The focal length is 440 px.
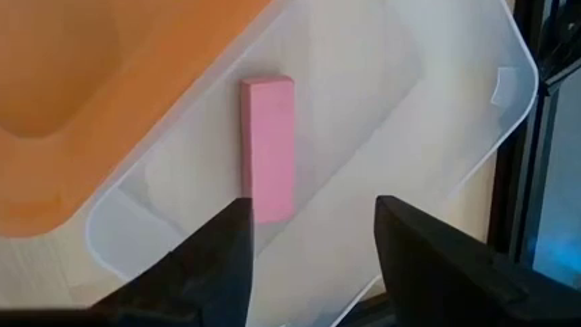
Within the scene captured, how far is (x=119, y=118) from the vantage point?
171 mm

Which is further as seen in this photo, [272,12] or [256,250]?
[256,250]

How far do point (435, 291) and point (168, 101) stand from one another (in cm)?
10.3

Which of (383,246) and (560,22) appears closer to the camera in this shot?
(383,246)

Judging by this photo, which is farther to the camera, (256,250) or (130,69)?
(256,250)

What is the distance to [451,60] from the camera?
0.895ft

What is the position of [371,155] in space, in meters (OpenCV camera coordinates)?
(0.049, -0.005, 0.272)

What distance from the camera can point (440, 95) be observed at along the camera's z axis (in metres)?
0.28

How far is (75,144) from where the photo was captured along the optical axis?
0.616 ft

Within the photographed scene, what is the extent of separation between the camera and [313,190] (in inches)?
10.35

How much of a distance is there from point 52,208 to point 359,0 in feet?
0.58

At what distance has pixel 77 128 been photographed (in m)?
0.19

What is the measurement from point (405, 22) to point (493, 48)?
57 millimetres

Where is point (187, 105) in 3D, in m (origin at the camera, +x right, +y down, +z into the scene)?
(-0.034, -0.019, 0.144)

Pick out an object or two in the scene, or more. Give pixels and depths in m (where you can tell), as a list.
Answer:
- orange tray (12, 27): 0.169 m
- clear tray (431, 82)
- pink block (270, 148): 0.222 m

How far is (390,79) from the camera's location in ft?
0.85

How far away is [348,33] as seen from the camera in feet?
0.78

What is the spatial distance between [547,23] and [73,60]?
0.889 ft
